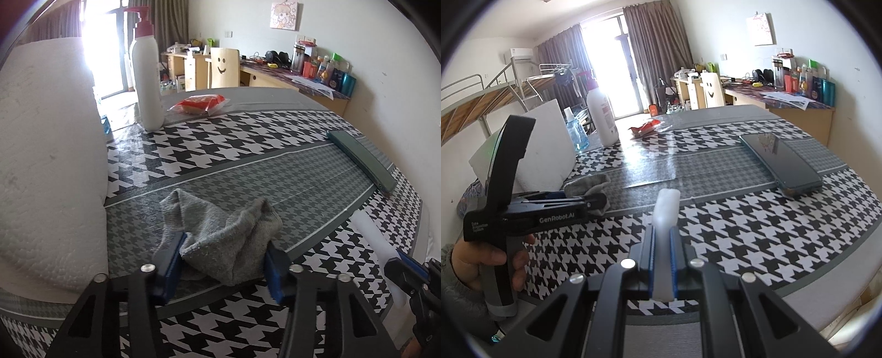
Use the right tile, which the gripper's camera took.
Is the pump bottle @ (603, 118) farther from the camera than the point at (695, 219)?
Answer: Yep
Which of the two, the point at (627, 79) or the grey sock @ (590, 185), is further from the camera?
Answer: The point at (627, 79)
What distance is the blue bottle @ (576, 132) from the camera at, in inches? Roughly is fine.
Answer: Around 16 inches
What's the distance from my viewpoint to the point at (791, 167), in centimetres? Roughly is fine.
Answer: Around 18 centimetres
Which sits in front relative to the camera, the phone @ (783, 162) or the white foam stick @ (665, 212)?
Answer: The white foam stick
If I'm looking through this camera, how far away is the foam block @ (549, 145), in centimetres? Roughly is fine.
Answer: Around 25 centimetres
